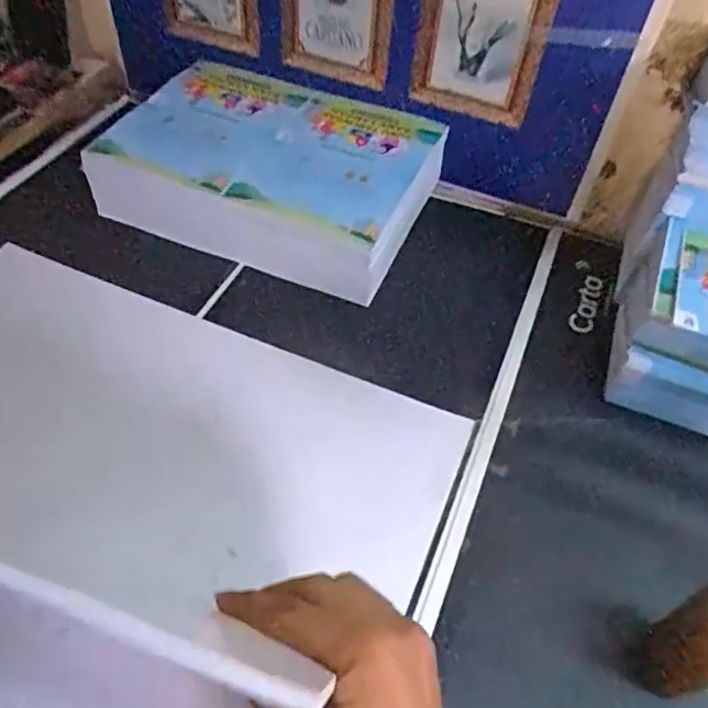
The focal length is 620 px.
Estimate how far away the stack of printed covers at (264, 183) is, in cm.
66.7
